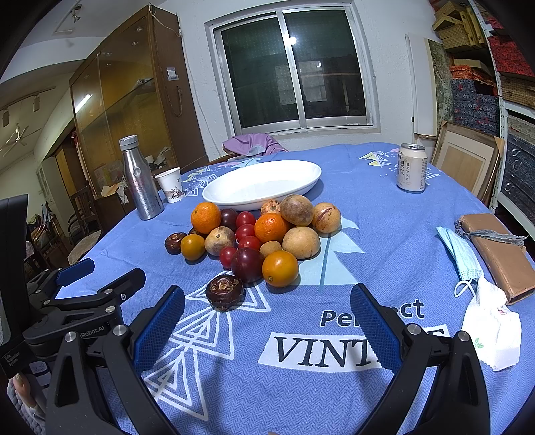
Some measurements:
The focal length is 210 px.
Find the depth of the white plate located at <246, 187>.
The depth is 47.6cm.
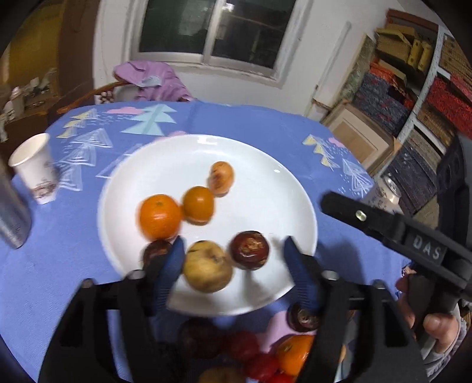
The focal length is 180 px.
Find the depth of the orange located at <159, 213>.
The depth is 15.4cm.
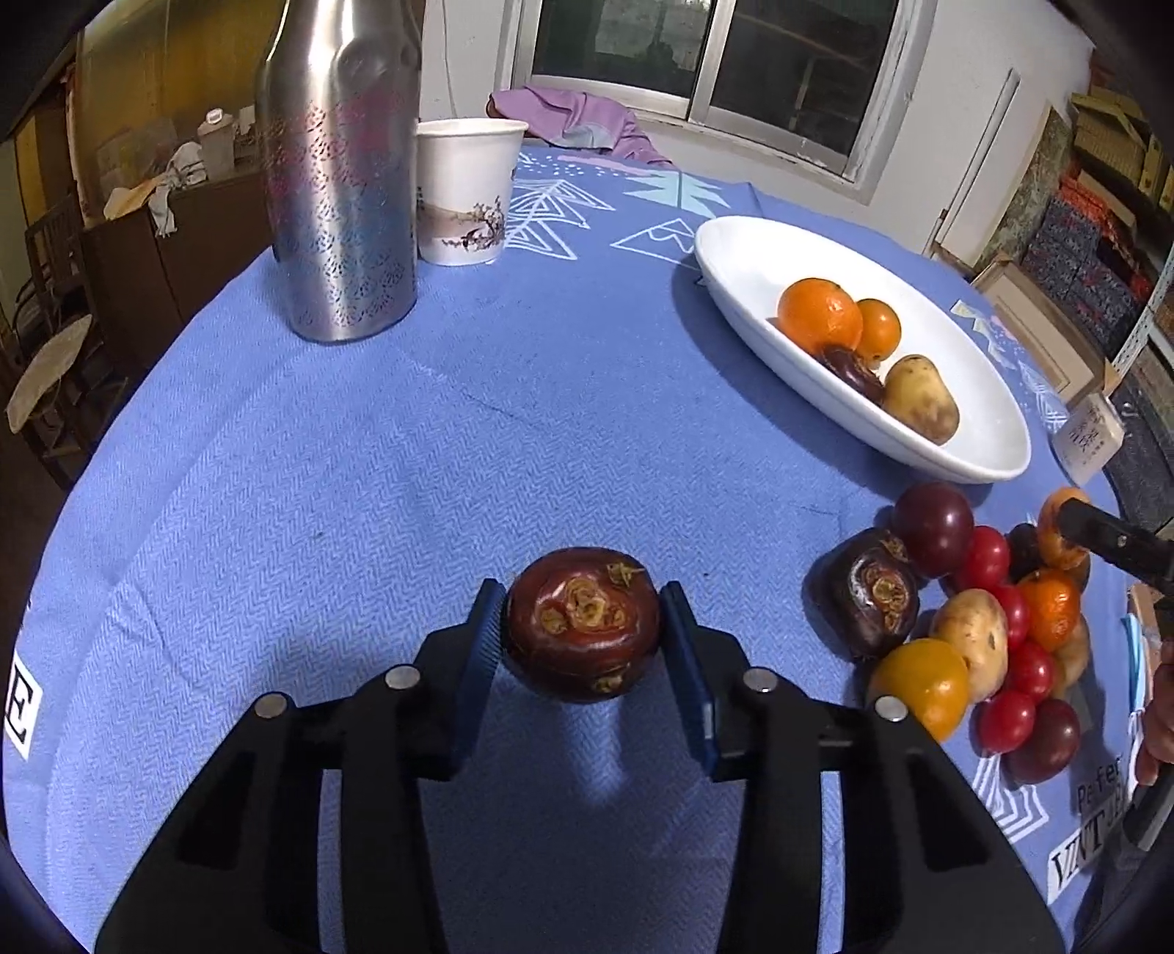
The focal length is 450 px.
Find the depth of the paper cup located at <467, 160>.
The depth is 18.0cm.
